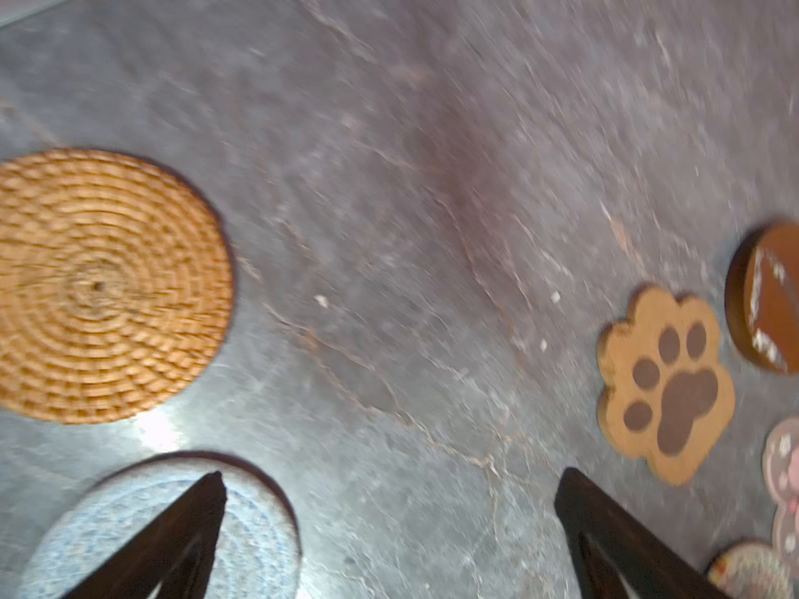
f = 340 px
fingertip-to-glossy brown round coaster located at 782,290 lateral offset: 30 centimetres right
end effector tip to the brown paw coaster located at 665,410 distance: 23 centimetres
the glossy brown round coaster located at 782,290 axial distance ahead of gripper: 16 centimetres
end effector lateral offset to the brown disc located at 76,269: 13 centimetres left
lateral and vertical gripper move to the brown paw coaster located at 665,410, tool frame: 19 centimetres right, 8 centimetres down
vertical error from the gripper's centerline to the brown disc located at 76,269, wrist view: 3 centimetres up
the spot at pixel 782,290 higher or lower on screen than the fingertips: higher
